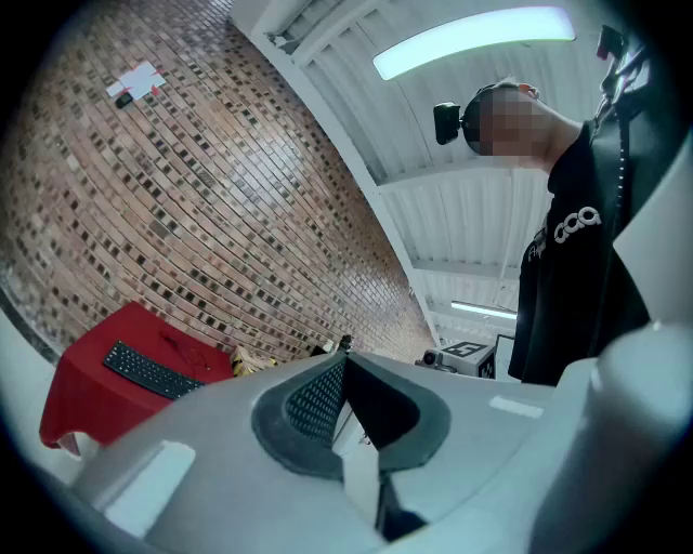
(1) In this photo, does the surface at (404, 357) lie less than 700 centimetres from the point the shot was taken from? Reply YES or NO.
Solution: YES
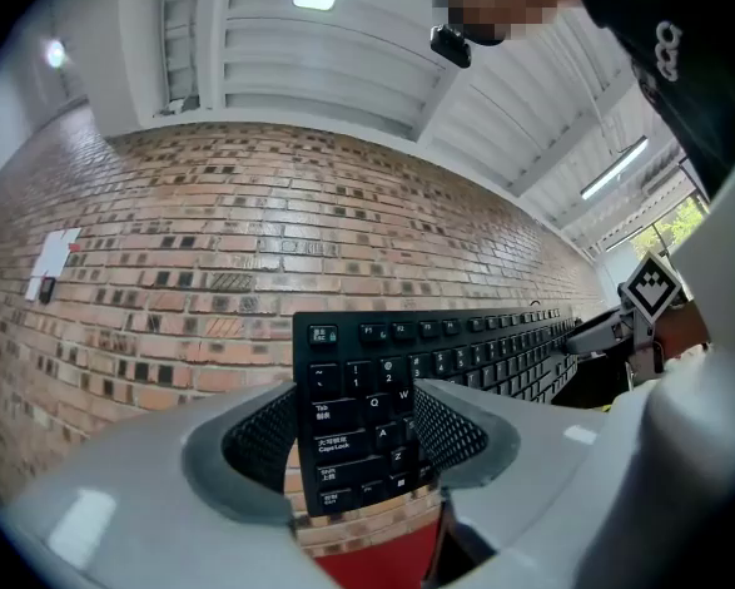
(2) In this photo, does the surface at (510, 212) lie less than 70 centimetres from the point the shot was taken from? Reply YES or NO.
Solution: NO
